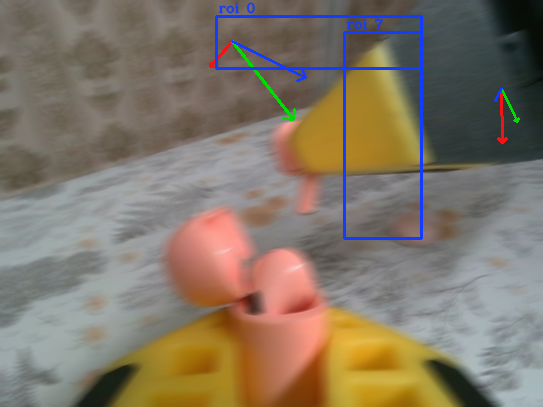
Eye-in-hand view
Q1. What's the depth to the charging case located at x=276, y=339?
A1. 66mm

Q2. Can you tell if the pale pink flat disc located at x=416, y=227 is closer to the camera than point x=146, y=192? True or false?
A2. true

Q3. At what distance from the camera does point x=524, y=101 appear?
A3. 90mm

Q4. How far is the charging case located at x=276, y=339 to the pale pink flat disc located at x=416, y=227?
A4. 337mm

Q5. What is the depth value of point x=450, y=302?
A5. 297mm

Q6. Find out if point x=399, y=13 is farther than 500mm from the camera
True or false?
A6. true

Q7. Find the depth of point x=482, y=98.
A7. 88mm

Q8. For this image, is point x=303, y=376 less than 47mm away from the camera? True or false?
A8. false

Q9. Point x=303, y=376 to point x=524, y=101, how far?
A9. 93mm

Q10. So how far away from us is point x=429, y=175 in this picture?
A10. 515mm

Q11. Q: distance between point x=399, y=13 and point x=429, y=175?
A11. 421mm

